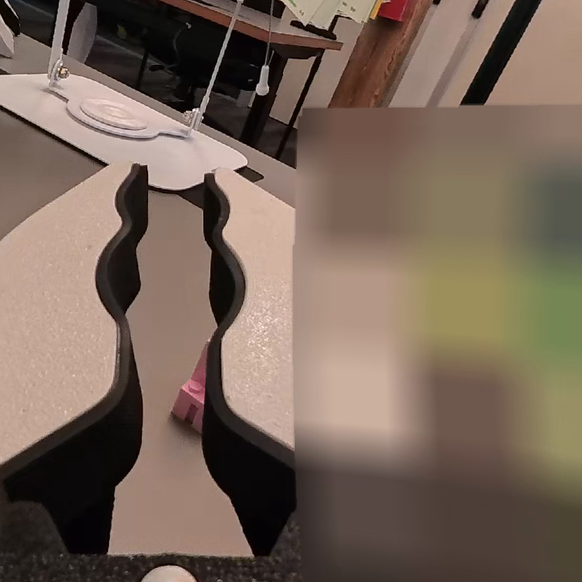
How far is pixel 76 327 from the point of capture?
7.9 centimetres

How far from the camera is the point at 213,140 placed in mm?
526

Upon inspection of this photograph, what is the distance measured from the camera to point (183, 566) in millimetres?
55

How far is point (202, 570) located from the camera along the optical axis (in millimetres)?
55

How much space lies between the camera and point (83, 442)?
2.62 inches

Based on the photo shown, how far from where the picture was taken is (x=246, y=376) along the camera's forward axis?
0.256 feet

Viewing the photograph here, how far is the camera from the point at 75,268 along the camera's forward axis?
0.289 ft

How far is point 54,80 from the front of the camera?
1.513 feet
